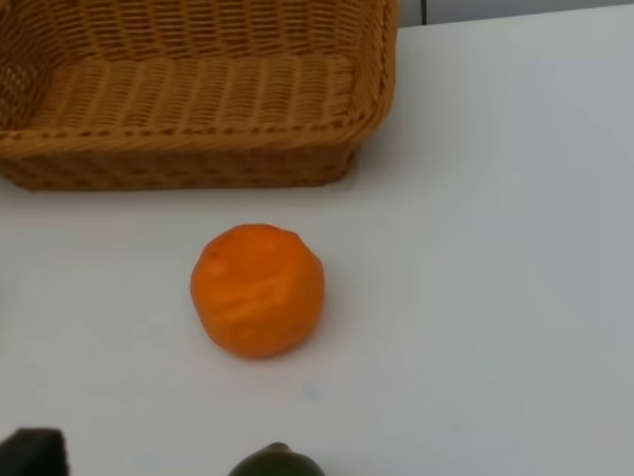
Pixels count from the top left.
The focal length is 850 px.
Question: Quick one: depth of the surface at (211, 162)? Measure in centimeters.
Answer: Maybe 53.3 centimeters.

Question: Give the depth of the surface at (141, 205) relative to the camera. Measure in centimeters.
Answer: 56.4 centimeters from the camera.

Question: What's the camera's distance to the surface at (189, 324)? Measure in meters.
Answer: 0.488 meters, roughly.

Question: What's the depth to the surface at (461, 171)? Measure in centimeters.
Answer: The depth is 55.2 centimeters.

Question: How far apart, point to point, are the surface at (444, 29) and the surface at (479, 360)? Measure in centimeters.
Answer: 31.4 centimeters or so.

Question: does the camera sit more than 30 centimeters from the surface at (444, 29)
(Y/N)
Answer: Y

